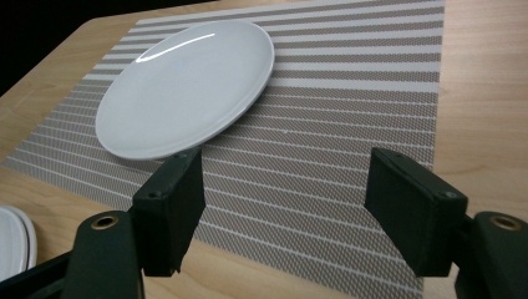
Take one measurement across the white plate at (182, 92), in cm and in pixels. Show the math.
Real size: about 19.5 cm
Opposite edges: (101, 143), (270, 37)
Apparent size = sqrt((270 - 101)^2 + (143 - 37)^2) = 199 px
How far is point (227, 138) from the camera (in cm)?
23.7
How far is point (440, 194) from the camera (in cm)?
6.8
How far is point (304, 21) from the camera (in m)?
0.31
